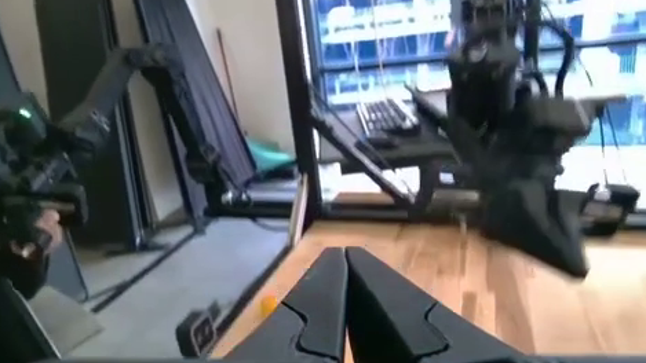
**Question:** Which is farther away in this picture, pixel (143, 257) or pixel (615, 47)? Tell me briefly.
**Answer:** The farther one is pixel (615, 47).

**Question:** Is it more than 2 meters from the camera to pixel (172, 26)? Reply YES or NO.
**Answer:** YES

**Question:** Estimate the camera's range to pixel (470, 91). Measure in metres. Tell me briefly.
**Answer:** Approximately 0.40 meters.

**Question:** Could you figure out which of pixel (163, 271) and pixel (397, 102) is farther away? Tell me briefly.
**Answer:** Pixel (163, 271) is the farther one.

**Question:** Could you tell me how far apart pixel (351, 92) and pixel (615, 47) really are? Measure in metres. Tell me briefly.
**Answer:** Roughly 1.98 meters in a straight line.

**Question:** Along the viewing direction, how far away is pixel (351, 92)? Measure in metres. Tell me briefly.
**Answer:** Approximately 3.91 meters.

